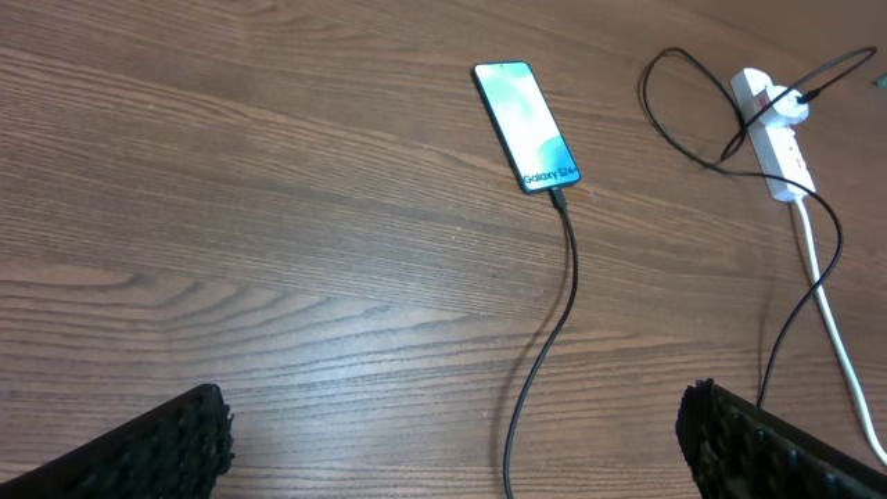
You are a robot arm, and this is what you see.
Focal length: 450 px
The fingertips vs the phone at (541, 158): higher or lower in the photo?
Lower
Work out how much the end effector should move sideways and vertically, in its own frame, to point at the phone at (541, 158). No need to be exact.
Right by 4 in, down by 2 in
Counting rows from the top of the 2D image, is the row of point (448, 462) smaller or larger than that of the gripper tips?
Larger
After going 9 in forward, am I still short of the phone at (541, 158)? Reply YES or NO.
YES
